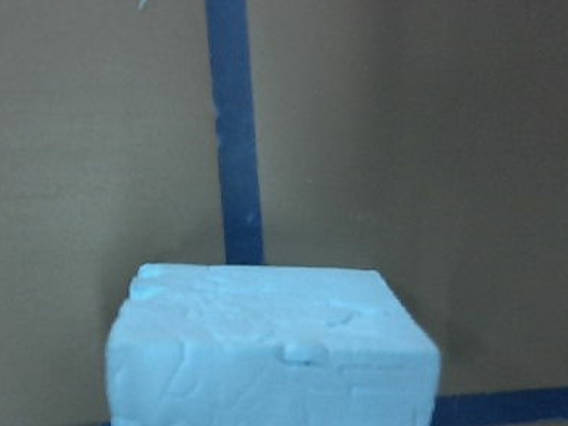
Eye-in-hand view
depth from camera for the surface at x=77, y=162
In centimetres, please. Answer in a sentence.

In this image, the depth of the surface at x=77, y=162 is roughly 17.3 centimetres.

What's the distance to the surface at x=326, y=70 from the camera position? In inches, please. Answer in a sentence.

The surface at x=326, y=70 appears at a camera distance of 6.8 inches.

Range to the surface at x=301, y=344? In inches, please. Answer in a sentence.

Along the camera's viewing axis, the surface at x=301, y=344 is 5.2 inches out.

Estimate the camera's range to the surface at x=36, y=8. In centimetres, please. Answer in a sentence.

Along the camera's viewing axis, the surface at x=36, y=8 is 16.5 centimetres out.

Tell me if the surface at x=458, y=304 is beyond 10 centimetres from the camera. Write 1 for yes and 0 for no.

1

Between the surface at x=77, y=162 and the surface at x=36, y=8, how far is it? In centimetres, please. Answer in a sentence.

A straight line from the surface at x=36, y=8 to the surface at x=77, y=162 would be 4.0 centimetres long.

